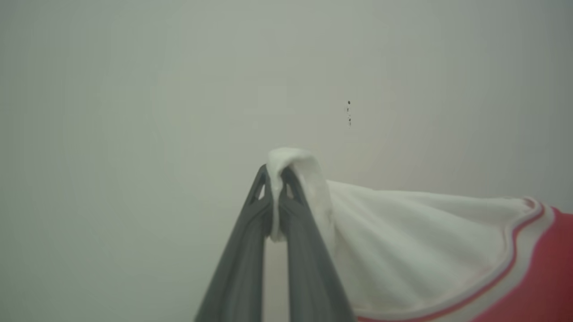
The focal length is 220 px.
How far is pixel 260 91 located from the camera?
493mm

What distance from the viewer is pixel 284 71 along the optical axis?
503 millimetres

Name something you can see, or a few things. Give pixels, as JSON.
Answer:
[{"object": "white sleeve", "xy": [403, 242]}, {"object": "pale wall", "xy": [134, 90]}]
